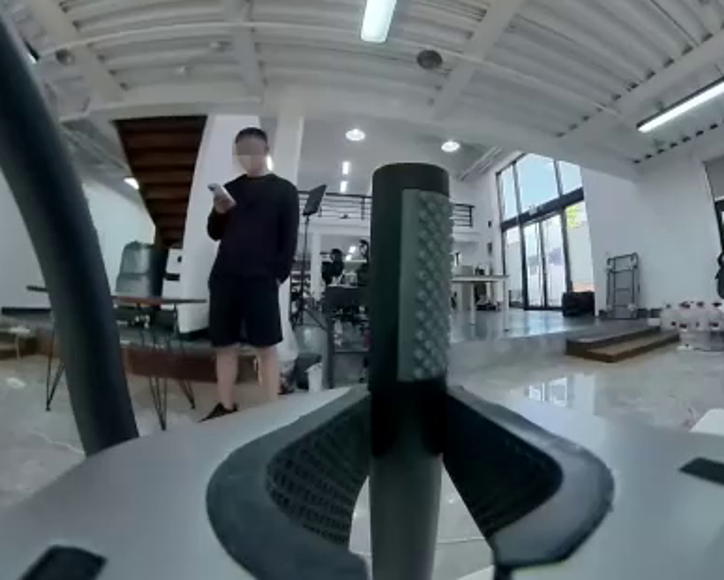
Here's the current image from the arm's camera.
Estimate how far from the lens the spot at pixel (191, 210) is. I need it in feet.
8.4 feet
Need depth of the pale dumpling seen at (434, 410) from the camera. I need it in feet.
No pale dumpling in view, so I can't say.
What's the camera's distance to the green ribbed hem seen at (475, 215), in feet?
The camera can't see the green ribbed hem from here.
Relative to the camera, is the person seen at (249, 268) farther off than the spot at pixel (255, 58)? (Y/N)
N
